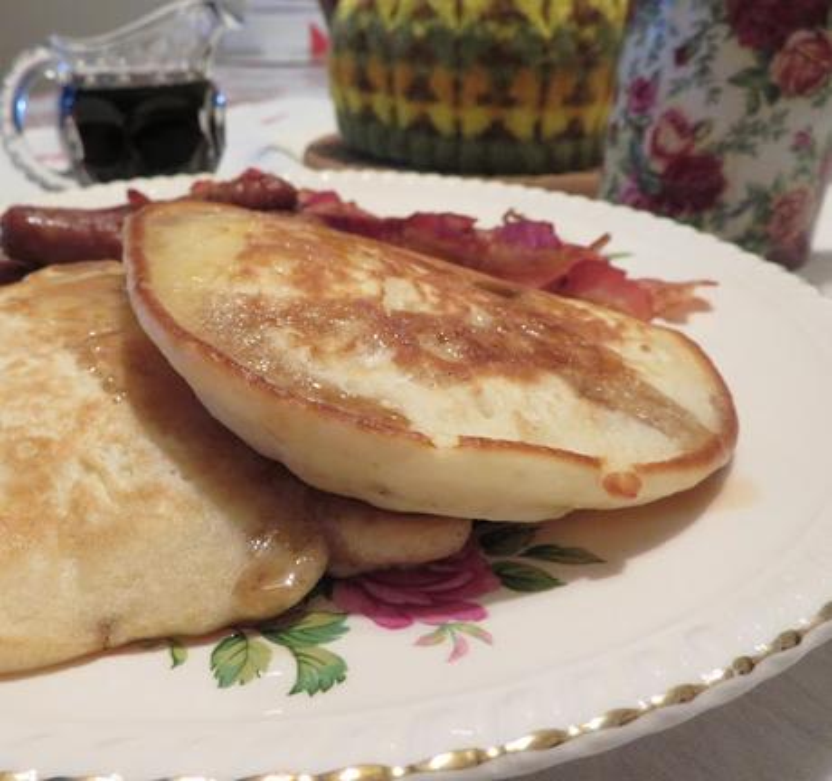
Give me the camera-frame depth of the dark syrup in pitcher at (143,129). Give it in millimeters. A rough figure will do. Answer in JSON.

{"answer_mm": 514}

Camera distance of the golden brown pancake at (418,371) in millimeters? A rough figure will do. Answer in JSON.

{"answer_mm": 247}

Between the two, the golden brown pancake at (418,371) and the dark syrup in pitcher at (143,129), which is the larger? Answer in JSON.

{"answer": "golden brown pancake"}

